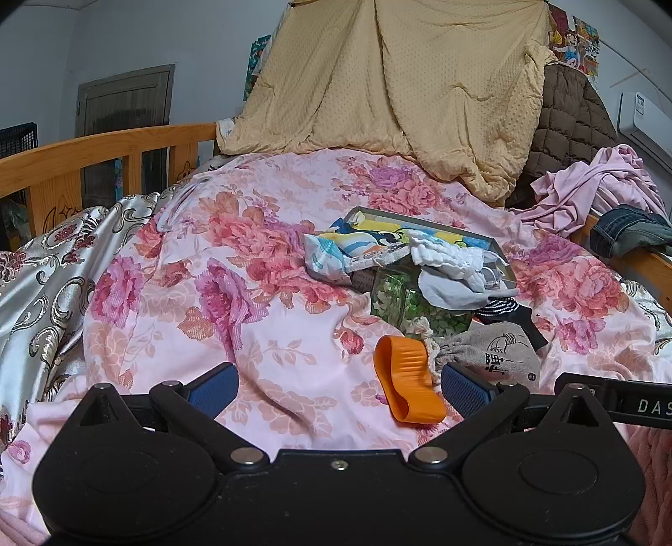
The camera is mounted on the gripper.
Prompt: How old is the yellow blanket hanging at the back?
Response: The photo can't show how old the blanket is.

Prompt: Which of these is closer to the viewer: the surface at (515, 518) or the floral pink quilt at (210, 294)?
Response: The surface at (515, 518) is closest.

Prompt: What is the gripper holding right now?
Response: Nothing; its jaws are open and empty.

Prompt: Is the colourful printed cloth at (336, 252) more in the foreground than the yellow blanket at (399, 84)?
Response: Yep

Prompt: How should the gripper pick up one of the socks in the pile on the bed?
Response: Pinch a loose fold of the sock and lift it slowly so it doesn't drag the other items along.

